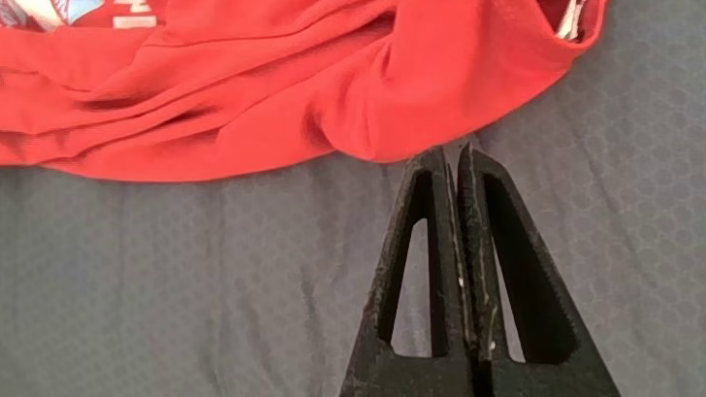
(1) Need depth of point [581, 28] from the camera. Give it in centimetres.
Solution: 22.0
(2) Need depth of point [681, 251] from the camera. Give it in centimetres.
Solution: 22.4
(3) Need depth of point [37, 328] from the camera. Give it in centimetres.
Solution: 35.0
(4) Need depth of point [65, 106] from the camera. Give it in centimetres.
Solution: 31.7
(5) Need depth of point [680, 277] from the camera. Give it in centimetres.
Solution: 22.4
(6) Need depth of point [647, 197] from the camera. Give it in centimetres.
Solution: 23.0
